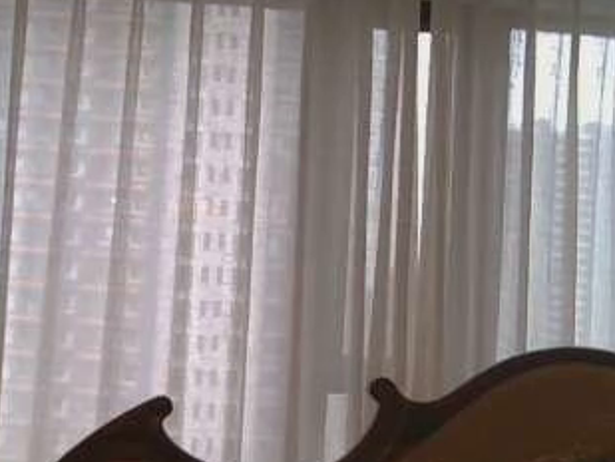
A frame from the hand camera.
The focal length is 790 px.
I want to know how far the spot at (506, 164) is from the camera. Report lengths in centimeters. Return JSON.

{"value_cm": 279.6}

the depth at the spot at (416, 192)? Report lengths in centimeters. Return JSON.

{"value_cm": 271.7}

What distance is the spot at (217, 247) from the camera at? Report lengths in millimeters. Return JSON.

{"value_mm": 2556}

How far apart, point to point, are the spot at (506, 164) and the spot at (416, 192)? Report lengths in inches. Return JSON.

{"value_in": 13.0}

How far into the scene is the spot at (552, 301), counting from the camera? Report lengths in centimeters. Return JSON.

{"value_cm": 274.9}

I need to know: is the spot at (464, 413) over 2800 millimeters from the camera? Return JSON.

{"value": false}

